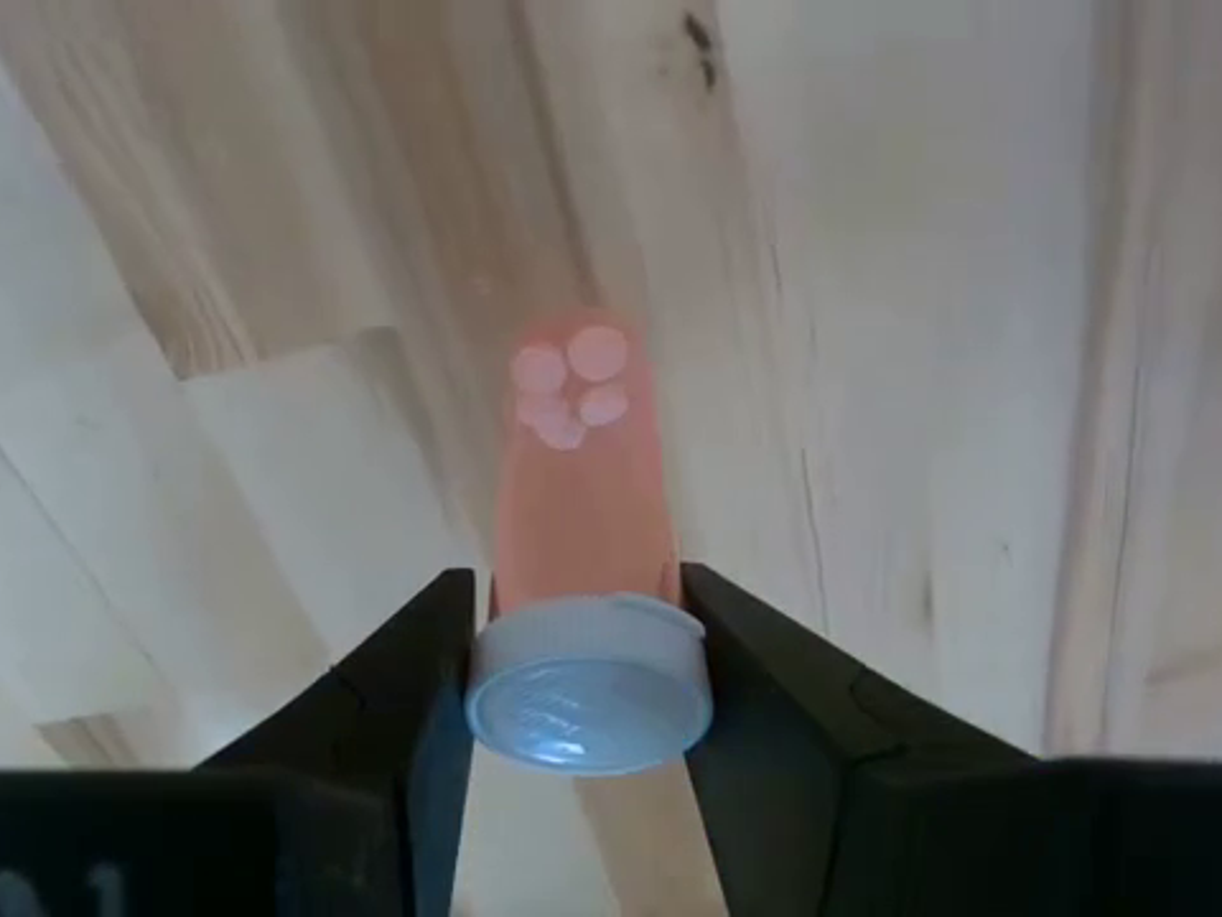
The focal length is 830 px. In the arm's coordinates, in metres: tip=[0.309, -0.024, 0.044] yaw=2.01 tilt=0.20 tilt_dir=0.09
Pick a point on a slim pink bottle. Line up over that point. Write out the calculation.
Slim pink bottle: at (581, 520)
Where the gripper would land: (570, 602)
Error right in the image ≈ 0.000 m
Error up in the image ≈ 0.017 m
Image right, in the arm's axes = (cos(yaw), sin(yaw)) = (cos(2.01), sin(2.01)) = (-0.425, 0.905)
Image up, in the arm's axes = (-sin(yaw), cos(yaw)) = (-0.905, -0.425)
Move = error right × image right + error up × image up = 0.000 × (-0.425, 0.905) + 0.017 × (-0.905, -0.425) = (-0.015, -0.007) m
New position = tip + move = (0.309, -0.024) + (-0.015, -0.007) = (0.294, -0.031) m
Length of the move = √((-0.015)² + (-0.007)²) = 0.017 m
Already lined up (within 0.02 m)? 0.017 < 0.02, so yes
